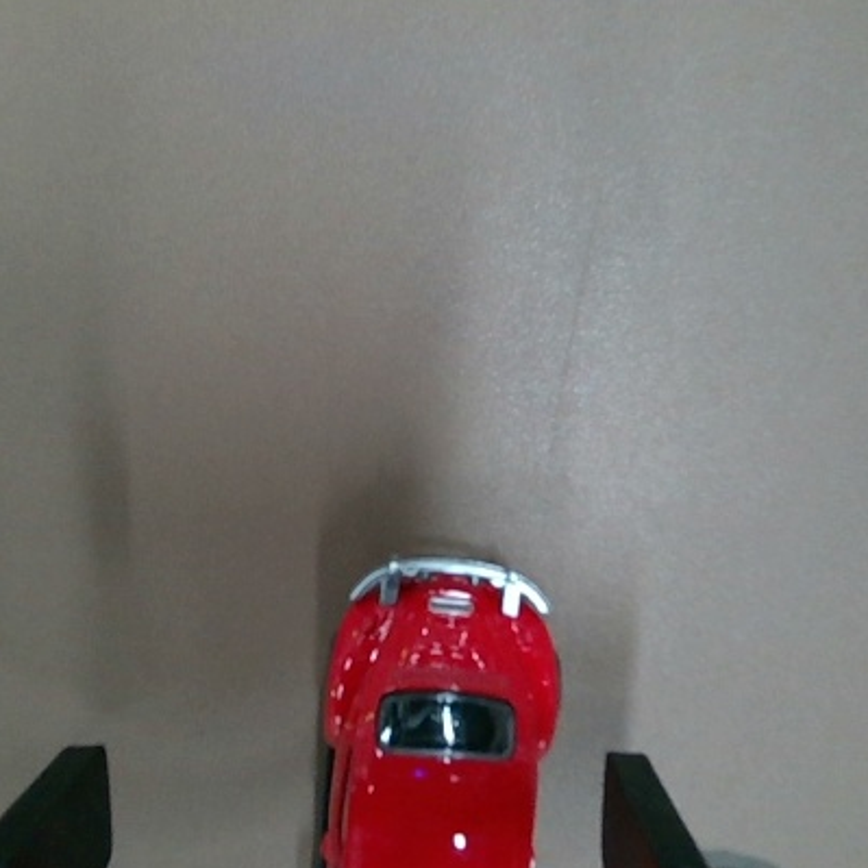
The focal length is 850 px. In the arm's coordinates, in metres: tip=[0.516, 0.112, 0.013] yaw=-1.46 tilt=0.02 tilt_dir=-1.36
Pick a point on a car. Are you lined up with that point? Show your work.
Car: at (442, 701)
Going straight down, the gripper lands at: (365, 773)
Offset right in the picture ≈ 0.015 m
Offset up in the picture ≈ 0.019 m
Picture right, in the arm's axes = (cos(yaw), sin(yaw)) = (cos(-1.46), sin(-1.46)) = (0.111, -0.994)
Picture up, in the arm's axes = (-sin(yaw), cos(yaw)) = (0.994, 0.111)
Move = offset right × picture right + offset up × picture up = 0.015 × (0.111, -0.994) + 0.019 × (0.994, 0.111) = (0.021, -0.013) m
New position = tip + move = (0.516, 0.112) + (0.021, -0.013) = (0.537, 0.099) m
Length of the move = √(0.021² + (-0.013)²) = 0.025 m
Lined up (within 0.02 m)? 0.025 ≥ 0.02, so no
